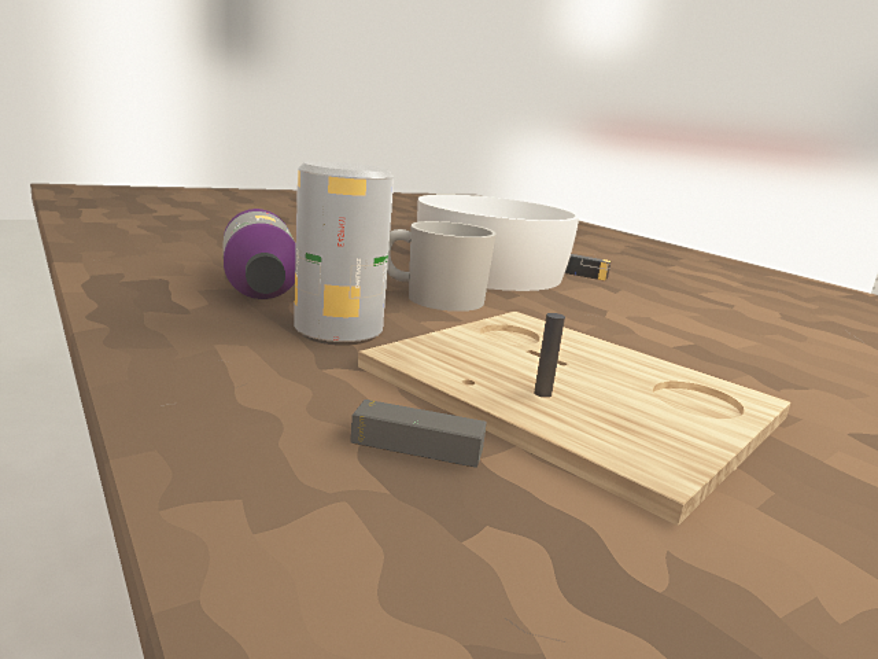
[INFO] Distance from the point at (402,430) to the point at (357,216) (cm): 17
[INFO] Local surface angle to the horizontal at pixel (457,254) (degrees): 87
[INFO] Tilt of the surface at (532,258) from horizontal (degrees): 84
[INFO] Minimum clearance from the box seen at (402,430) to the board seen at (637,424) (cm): 2
